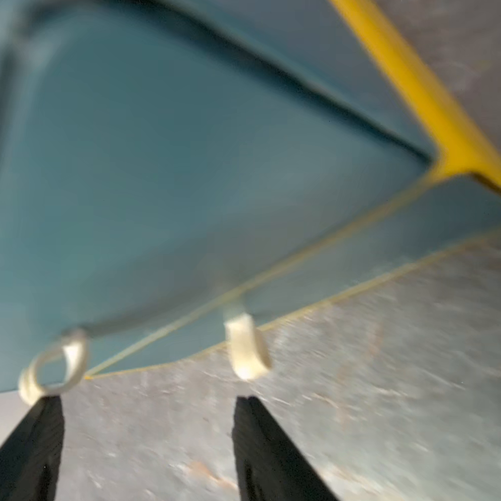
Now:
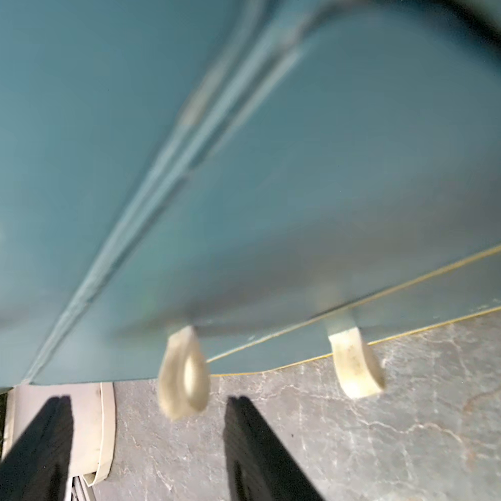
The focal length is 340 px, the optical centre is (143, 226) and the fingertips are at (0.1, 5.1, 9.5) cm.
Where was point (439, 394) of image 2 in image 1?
[320, 367]
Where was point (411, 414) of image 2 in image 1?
[299, 388]
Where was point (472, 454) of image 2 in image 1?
[344, 417]
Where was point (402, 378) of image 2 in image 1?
[292, 355]
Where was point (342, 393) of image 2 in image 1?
[238, 375]
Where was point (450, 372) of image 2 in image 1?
[328, 347]
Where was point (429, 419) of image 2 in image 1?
[312, 390]
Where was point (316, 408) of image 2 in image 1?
[225, 391]
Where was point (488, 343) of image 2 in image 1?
[354, 319]
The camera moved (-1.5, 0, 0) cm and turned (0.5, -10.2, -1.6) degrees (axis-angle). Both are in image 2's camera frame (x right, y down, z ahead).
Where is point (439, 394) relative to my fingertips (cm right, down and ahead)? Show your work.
Match in image 1: (320, 367)
Lens distortion: small
Corrected for the turn = (320, 367) rotated by (-0.5, 10.2, 1.6) degrees = (402, 394)
Shift in x = 402 - 439 = -37 px
Pixels from centre = 402 - 143 = 259 px
Depth = (focal length * move right - pixels from centre * move ahead) / shift = (340 * (-1.5) - 259 * 0) / (-37) = (-510 - 0) / (-37) = -510 / (-37) = 13.8 cm
Right of the camera: about 12.0 cm
Down from the camera: about 6.4 cm
From the fingertips = (right, down, depth) - fingertips = (12.0, 6.4, 13.8) - (0.1, 5.1, 9.5) = (11.9, 1.3, 4.3) cm
Would closing now pinch that exact spot? no
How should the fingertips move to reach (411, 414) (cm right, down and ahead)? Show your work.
Match in image 1: (299, 388)
Lens distortion: small
Corrected for the turn = (299, 388) rotated by (-0.5, 10.2, 1.6) degrees = (375, 415)
Shift in x = 375 - 411 = -36 px
Pixels from centre = 375 - 143 = 232 px
Depth = (focal length * move right - pixels from centre * move ahead) / shift = (340 * (-1.5) - 232 * 0) / (-36) = (-510 - 0) / (-36) = -510 / (-36) = 14.2 cm
Right of the camera: about 11.2 cm
Down from the camera: about 7.4 cm
From the fingertips = (right, down, depth) - fingertips = (11.2, 7.4, 14.2) - (0.1, 5.1, 9.5) = (11.1, 2.3, 4.7) cm
Would closing now pinch that exact spot? no
